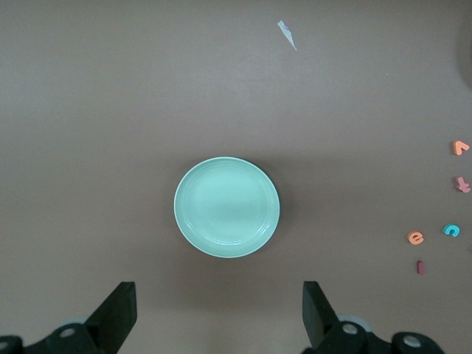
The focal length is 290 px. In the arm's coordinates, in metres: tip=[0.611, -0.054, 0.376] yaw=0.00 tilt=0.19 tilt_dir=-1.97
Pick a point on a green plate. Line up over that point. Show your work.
Green plate: at (227, 206)
Where the gripper would land: (247, 163)
Error right in the image ≈ -0.039 m
Error up in the image ≈ -0.088 m
Image right, in the arm's axes = (cos(yaw), sin(yaw)) = (cos(0.00), sin(0.00)) = (1.000, 0.000)
Image up, in the arm's axes = (-sin(yaw), cos(yaw)) = (0.000, 1.000)
Move = error right * image right + error up * image up = -0.039 * (1.000, 0.000) + (-0.088) * (0.000, 1.000) = (-0.039, -0.088) m
Goal = tip + move = (0.611, -0.054) + (-0.039, -0.088) = (0.572, -0.142) m
Distance to move = sqrt((-0.039)^2 + (-0.088)^2) = 0.096 m
Lined up already (within 0.02 m)? 0.096 >= 0.02, so no
